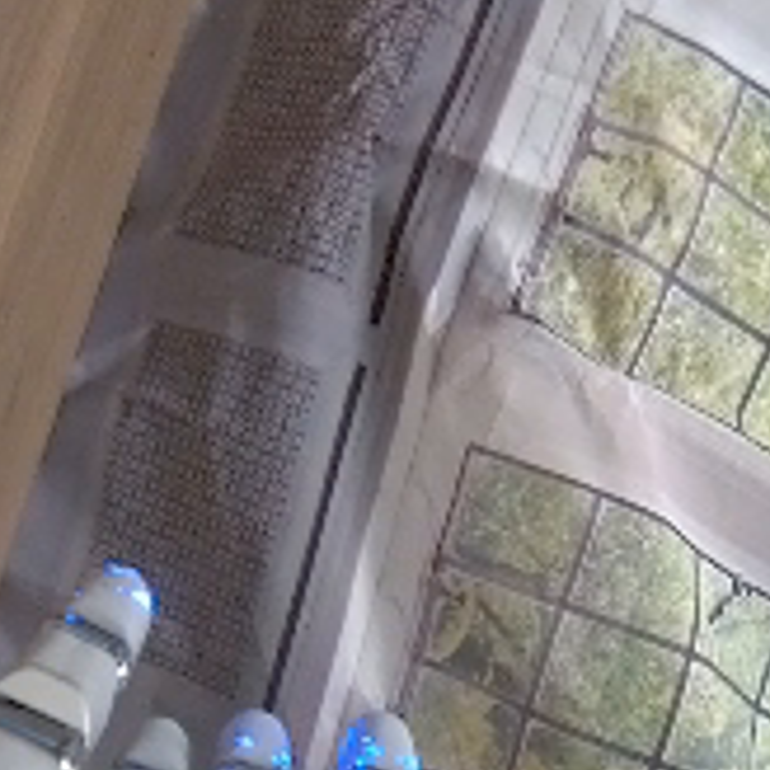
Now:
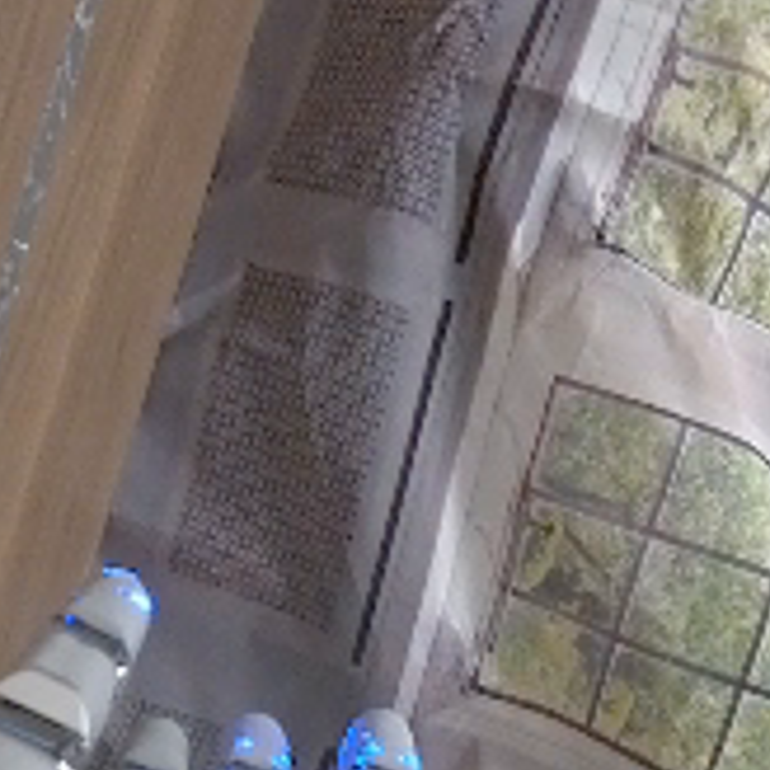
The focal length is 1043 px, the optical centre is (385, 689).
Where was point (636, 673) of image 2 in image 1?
[549, 749]
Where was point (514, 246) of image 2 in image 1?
[428, 311]
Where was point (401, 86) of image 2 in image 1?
[315, 146]
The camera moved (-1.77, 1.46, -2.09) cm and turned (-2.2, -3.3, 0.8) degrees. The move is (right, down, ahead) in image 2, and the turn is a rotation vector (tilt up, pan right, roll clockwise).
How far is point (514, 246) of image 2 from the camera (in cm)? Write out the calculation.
In image 1: (428, 311)
Lens distortion: small, but non-square pixels can throw off triangulation
Depth by eye ≈ 53.9 cm
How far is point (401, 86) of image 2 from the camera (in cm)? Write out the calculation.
In image 1: (315, 146)
Lens distortion: small, but non-square pixels can throw off triangulation
Depth by eye ≈ 53.9 cm
